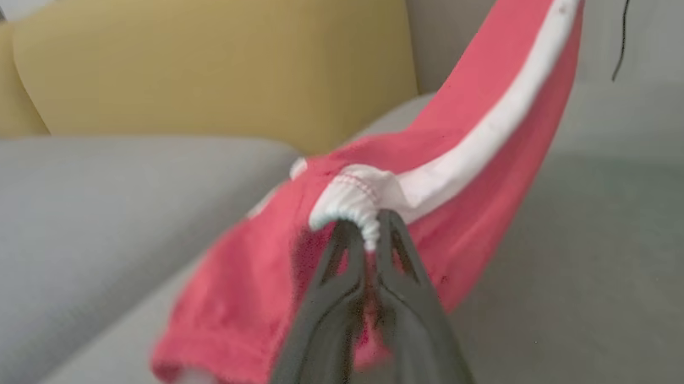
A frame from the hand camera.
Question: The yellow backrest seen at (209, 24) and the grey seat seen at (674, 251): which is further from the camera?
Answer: the yellow backrest

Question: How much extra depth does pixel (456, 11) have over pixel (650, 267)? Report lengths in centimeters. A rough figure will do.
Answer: about 59 centimetres

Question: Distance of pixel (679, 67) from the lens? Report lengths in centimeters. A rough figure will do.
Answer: about 84 centimetres

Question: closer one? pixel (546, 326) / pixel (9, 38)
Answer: pixel (546, 326)

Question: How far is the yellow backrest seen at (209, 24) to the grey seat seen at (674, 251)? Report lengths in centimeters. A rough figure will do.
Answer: about 74 centimetres

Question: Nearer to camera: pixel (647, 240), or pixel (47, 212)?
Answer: pixel (647, 240)

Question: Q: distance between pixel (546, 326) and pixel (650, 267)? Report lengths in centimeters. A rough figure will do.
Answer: about 7 centimetres

